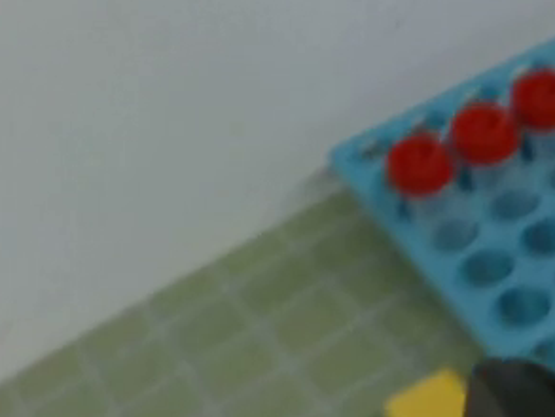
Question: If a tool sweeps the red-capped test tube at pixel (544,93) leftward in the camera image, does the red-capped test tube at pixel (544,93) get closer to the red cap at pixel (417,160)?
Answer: Yes

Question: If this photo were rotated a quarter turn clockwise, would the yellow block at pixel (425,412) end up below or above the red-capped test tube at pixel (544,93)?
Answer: Above

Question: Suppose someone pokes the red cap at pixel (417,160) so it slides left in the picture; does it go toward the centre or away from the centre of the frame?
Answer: Toward the centre

